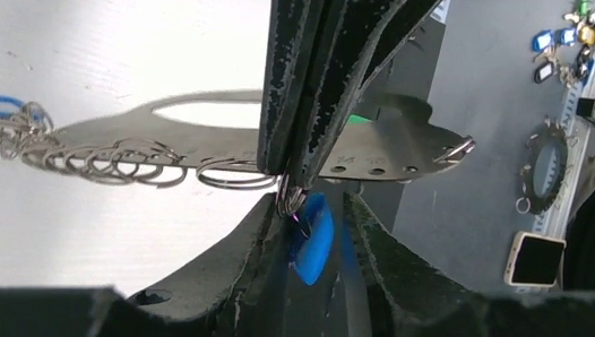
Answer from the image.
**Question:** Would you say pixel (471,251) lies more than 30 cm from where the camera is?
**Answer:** yes

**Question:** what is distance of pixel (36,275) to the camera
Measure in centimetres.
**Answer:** 32.0

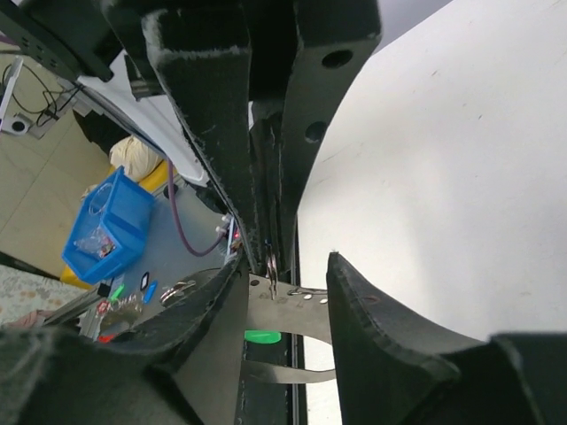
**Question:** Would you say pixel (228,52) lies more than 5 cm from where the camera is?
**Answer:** yes

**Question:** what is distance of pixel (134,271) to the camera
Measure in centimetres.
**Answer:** 82.4

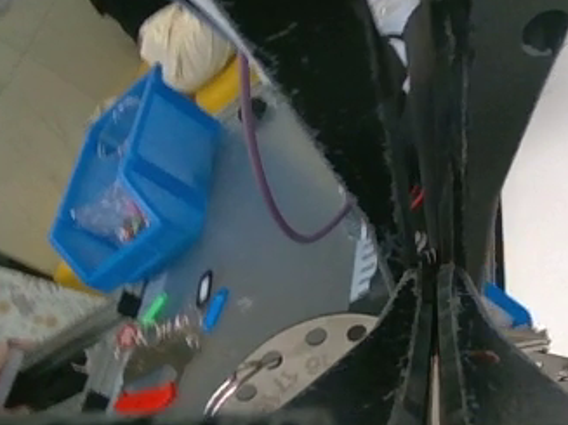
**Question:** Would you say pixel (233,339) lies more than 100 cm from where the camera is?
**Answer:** no

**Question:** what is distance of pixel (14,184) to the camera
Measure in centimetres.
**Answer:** 284.9

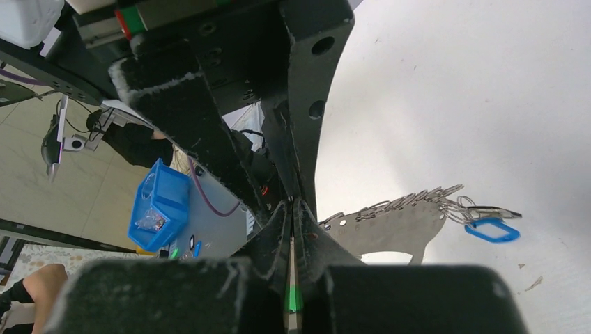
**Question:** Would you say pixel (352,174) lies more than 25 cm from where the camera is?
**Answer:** yes

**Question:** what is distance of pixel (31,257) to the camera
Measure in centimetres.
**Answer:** 209.5

